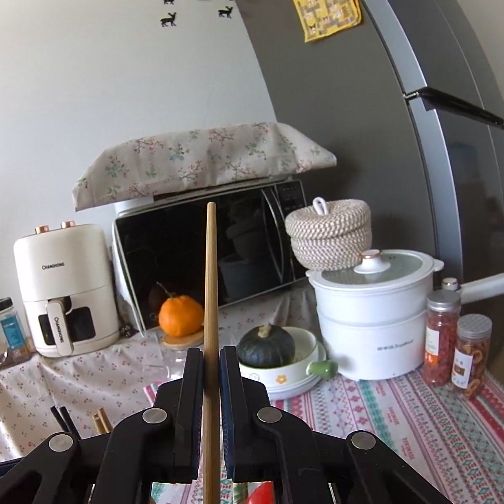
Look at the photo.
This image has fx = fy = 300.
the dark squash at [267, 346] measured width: 102 mm
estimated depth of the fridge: 499 mm
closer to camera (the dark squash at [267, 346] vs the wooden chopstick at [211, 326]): the wooden chopstick
